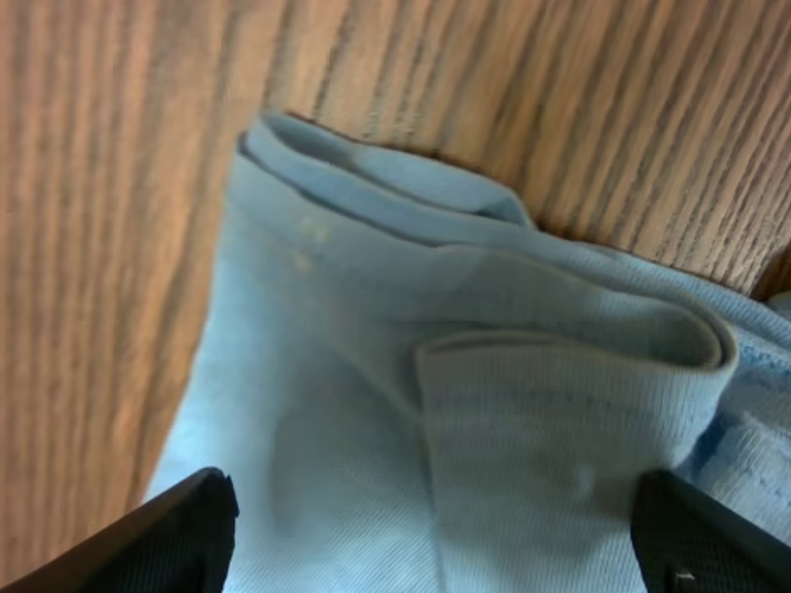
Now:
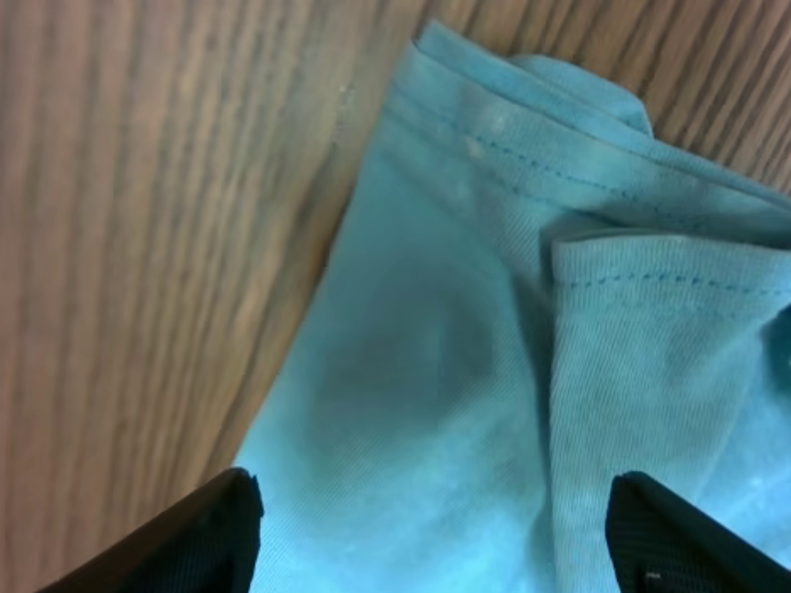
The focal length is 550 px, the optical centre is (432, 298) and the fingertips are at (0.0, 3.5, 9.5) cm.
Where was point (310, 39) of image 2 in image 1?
[147, 133]
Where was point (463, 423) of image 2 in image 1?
[353, 548]
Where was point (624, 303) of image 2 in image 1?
[507, 425]
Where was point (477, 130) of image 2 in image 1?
[300, 243]
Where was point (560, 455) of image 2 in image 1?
[455, 578]
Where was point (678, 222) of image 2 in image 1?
[559, 328]
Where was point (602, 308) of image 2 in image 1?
[482, 429]
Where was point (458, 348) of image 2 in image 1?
[335, 470]
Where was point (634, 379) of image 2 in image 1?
[533, 505]
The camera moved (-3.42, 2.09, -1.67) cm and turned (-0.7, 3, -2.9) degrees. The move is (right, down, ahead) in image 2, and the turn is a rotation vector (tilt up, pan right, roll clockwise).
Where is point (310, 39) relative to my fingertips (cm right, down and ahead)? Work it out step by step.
In image 1: (147, 133)
Lens distortion: small
Corrected for the turn = (147, 133) rotated by (0.7, -3, 2.9) degrees = (117, 105)
Shift in x = 117 − 310 = -193 px
Pixels from centre = 117 − 432 = -315 px
Depth = (focal length × move right − pixels from centre × move ahead) ÷ shift = (550 × (-3.42) − (-315) × (-1.67)) ÷ (-193) = (-1881 − 526.05) ÷ (-193) = -2407.05 ÷ (-193) = 12.5 cm
Right of the camera = (x − centre x) × depth ÷ focal length = (310 − 432) × 12.5 ÷ 550 = -2.8 cm
Down from the camera = (y − centre y) × depth ÷ focal length = (39 − 298) × 12.5 ÷ 550 = -5.9 cm
Offset = (right, down, depth) − fingertips = (-2.8, -5.9, 12.5) − (0.0, 3.5, 9.5) = (-2.8, -9.4, 3.0) cm
If I closed now, would that point be between the fingertips? no
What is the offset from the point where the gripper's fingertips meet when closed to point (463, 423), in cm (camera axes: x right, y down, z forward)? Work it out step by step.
In image 1: (353, 548)
Lens distortion: small
Corrected for the turn = (353, 548) rotated by (0.7, -3, 2.9) degrees = (311, 537)
Shift in x = 311 − 463 = -152 px
Pixels from centre = 311 − 432 = -121 px
Depth = (focal length × move right − pixels from centre × move ahead) ÷ shift = (550 × (-3.42) − (-121) × (-1.67)) ÷ (-152) = (-1881 − 202.07) ÷ (-152) = -2083.07 ÷ (-152) = 13.7 cm
Right of the camera = (x − centre x) × depth ÷ focal length = (463 − 432) × 13.7 ÷ 550 = 0.8 cm
Down from the camera = (y − centre y) × depth ÷ focal length = (423 − 298) × 13.7 ÷ 550 = 3.1 cm
Offset = (right, down, depth) − fingertips = (0.8, 3.1, 13.7) − (0.0, 3.5, 9.5) = (0.8, -0.4, 4.2) cm
If I closed now, would that point be between the fingertips? no
